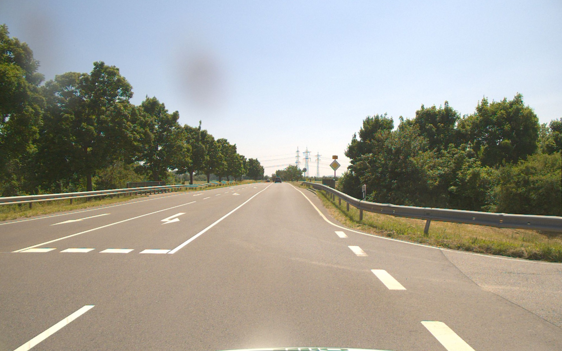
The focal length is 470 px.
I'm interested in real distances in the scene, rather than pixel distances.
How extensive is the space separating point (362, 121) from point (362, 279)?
50659mm

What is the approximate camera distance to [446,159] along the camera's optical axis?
36.6 metres

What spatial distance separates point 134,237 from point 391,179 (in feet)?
91.0

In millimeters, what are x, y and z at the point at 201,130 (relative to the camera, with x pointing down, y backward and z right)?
(-5940, -69602, -12415)

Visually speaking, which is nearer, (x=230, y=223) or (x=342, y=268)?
(x=342, y=268)

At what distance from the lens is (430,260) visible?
30.1 ft

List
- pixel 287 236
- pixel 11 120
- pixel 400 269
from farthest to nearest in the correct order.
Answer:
pixel 11 120
pixel 287 236
pixel 400 269

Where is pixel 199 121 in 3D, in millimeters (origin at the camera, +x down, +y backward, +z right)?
(-7120, -68501, -12423)

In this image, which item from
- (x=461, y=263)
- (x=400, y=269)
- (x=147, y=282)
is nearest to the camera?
(x=147, y=282)

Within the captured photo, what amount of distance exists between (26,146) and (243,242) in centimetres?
1702

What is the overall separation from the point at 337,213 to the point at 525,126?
88.6 feet

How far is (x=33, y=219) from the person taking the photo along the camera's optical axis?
58.4 ft

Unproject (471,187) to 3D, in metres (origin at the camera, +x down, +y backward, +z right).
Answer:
(1.03, -33.25, 13.10)

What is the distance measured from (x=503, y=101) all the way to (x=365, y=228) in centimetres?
3251

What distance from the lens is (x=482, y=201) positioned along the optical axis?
1269 inches

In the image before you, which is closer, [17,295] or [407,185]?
[17,295]

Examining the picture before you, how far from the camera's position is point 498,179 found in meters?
29.9

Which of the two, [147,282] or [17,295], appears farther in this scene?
[147,282]

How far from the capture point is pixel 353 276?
7.50 metres

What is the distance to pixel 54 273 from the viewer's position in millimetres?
7535

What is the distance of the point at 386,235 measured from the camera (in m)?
13.2

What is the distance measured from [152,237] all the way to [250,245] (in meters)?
2.88

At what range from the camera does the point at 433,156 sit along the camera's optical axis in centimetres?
3770
